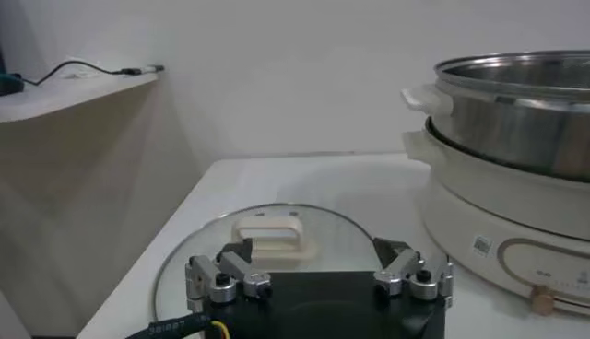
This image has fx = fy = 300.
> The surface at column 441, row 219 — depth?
0.366 m.
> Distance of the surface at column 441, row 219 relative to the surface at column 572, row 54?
0.298 m.
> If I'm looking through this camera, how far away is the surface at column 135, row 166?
0.761 m.
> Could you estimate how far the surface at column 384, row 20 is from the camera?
0.576 m.
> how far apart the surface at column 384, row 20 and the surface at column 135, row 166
0.666 m.
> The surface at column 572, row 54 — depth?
0.408 m.
